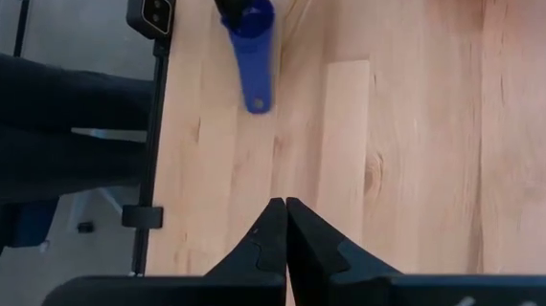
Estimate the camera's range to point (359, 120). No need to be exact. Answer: Somewhere near 30 centimetres.
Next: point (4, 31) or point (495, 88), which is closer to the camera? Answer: I'd say point (495, 88).
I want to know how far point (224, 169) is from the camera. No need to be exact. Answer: About 34 centimetres.
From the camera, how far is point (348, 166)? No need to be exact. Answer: 30 centimetres or so.
